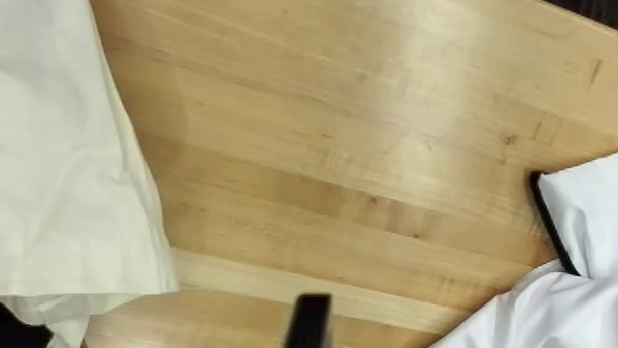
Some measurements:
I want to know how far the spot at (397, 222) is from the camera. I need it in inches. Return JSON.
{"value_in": 23.1}

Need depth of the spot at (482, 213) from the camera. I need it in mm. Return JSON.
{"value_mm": 599}

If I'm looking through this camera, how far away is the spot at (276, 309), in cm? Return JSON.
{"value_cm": 58.7}

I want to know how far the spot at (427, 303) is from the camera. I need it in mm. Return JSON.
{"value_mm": 610}

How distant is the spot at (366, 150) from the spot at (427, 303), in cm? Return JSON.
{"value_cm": 14.4}

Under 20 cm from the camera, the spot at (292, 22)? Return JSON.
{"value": false}

